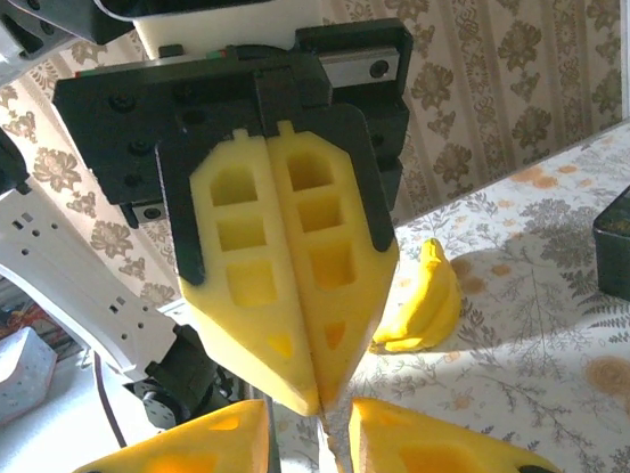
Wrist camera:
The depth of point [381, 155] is 157 millimetres.
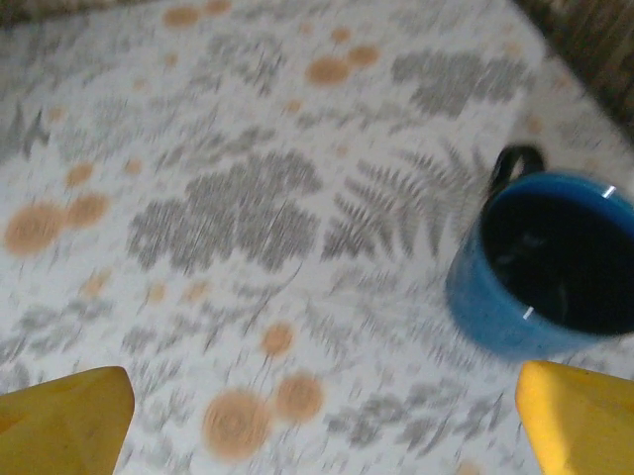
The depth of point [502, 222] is 225 millimetres.
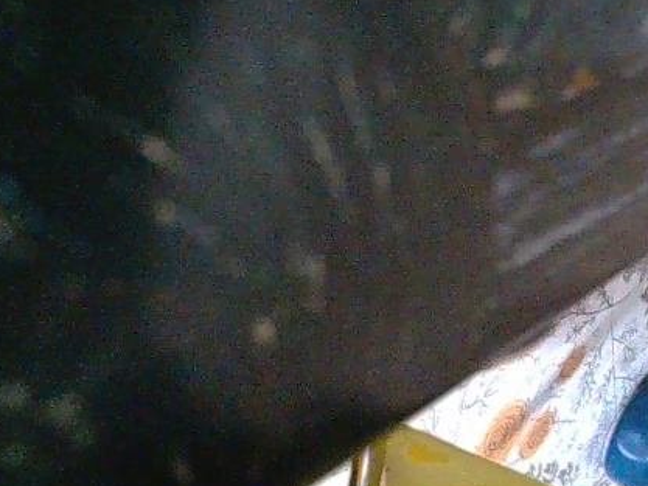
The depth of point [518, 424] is 282 millimetres.
